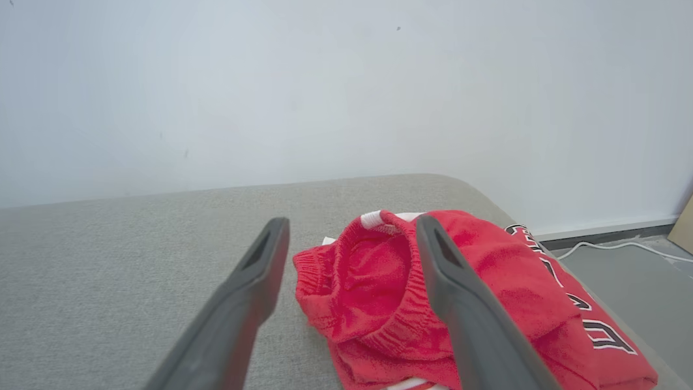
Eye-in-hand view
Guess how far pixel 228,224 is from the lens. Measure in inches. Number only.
13.0
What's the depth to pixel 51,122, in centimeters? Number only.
50.6
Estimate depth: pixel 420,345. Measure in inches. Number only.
6.5
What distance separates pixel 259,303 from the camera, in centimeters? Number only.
8.0
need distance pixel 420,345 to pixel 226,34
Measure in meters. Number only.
0.506
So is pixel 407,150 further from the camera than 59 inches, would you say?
no
